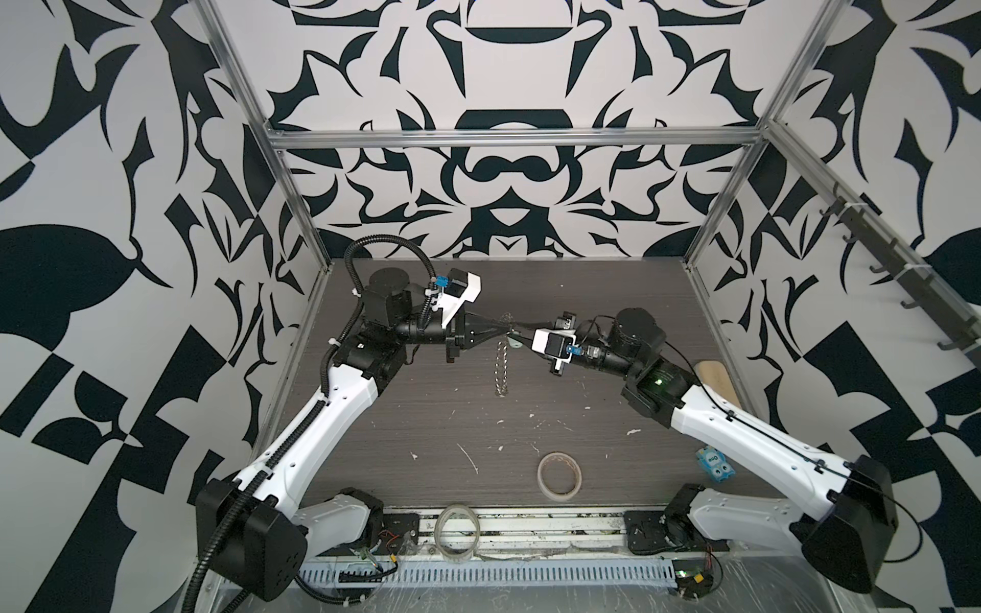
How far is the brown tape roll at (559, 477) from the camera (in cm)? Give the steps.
Actual size ~ 10.0 cm
Edge pixels: (536, 477), (582, 477)
Size in pixels = 582 - 536 = 46 px
Focal length ~ 390 px
Distance from the camera = focal length * actual size / size in pixels = 390 * 10.0 / 46 = 84.8 cm
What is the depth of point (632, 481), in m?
0.823
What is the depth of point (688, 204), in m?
1.123
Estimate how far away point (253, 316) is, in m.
0.919
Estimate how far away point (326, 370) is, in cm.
51.3
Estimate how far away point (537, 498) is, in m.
0.801
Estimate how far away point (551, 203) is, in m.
1.119
